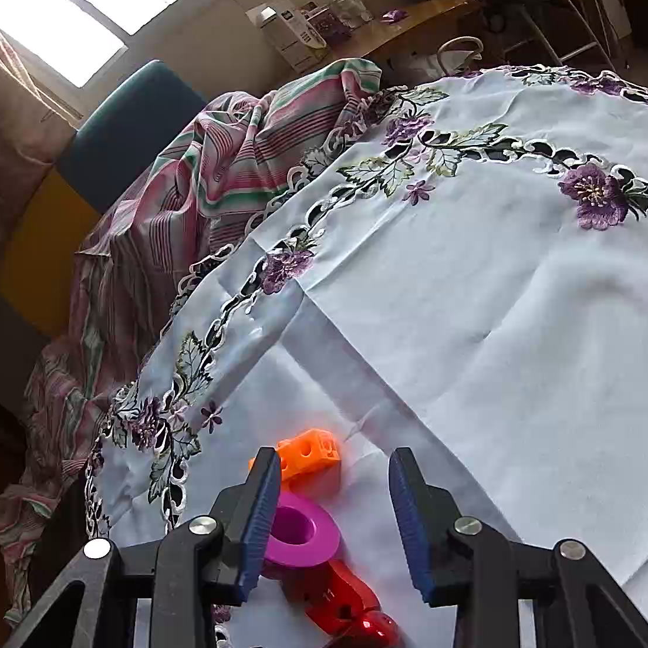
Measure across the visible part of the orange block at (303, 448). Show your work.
Real span ≈ 2.4 cm
Opposite edges: (298, 435), (312, 472)
Apparent span = √((312 - 298)² + (472 - 435)²) = 40 px
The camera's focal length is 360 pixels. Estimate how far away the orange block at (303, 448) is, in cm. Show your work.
Distance from the camera = focal length × real span / apparent span = 360 × 2.4 / 40 = 21.6 cm
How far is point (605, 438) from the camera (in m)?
0.131
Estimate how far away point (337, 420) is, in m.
0.228
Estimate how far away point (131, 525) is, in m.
0.305
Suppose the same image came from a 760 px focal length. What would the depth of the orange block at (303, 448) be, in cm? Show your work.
Distance from the camera = focal length × real span / apparent span = 760 × 2.4 / 40 = 45.6 cm
